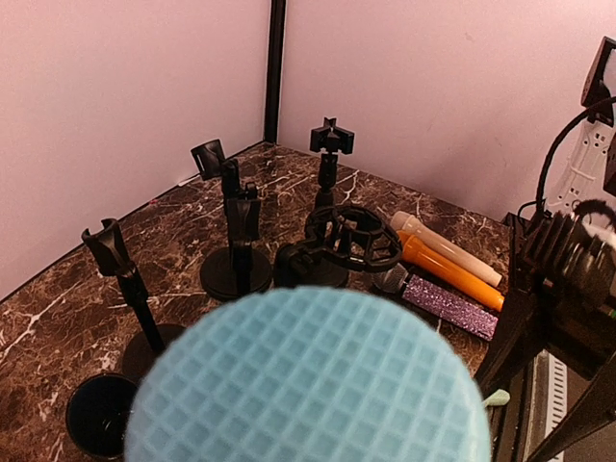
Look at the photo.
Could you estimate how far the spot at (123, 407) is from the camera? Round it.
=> 11 in
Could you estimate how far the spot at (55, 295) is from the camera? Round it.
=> 17 in
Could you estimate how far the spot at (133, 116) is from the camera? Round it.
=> 22 in
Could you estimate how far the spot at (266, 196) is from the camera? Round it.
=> 27 in
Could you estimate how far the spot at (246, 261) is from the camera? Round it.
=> 13 in
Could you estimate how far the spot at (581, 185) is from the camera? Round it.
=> 15 in
